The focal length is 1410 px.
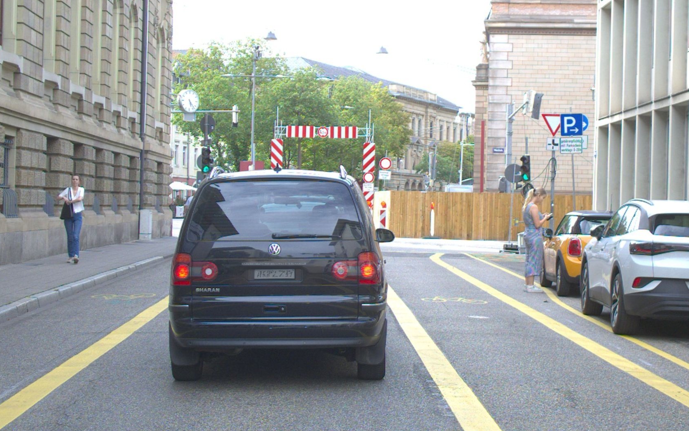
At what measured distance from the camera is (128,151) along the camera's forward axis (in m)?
42.3

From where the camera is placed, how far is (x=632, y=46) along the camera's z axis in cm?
4228

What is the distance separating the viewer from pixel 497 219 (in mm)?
58843

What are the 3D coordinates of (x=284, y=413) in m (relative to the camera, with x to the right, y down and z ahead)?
(-0.42, 1.38, 9.83)

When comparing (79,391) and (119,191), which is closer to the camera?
(79,391)

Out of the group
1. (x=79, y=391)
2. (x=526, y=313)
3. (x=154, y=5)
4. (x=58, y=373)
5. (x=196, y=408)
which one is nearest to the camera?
(x=196, y=408)

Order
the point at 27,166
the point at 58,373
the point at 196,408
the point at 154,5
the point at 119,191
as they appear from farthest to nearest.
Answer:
the point at 154,5 → the point at 119,191 → the point at 27,166 → the point at 58,373 → the point at 196,408

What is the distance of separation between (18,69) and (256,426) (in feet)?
64.4

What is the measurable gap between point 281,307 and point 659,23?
97.9 ft

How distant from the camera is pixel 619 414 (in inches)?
400

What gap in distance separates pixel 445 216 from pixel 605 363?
4570cm

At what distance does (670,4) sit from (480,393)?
27.2 m

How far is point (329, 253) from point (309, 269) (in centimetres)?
19

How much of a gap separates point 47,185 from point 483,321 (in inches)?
575

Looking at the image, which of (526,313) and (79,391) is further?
(526,313)

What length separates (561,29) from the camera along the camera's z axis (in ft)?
209

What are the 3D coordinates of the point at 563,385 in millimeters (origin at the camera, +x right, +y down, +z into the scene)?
(1818, 1403, 11718)

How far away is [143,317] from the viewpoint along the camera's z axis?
1769 cm

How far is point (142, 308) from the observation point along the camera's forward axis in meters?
18.9

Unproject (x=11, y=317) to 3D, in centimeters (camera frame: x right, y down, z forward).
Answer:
(-412, 126, 1735)

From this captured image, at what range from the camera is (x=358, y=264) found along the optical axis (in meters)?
10.6

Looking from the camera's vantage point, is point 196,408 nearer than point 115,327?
Yes

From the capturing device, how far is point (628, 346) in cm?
1538
